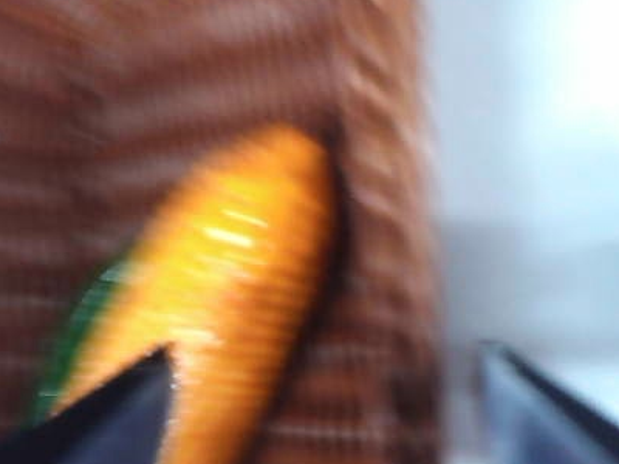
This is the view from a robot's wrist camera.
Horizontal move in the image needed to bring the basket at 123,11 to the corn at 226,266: right.
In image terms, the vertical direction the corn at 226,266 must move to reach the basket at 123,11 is up.
